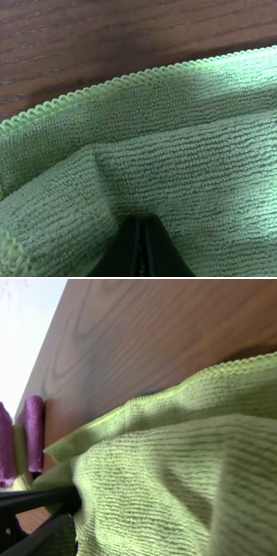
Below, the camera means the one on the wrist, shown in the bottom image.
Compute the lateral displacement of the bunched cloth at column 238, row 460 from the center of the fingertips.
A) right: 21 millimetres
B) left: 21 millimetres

A) right: 21 millimetres

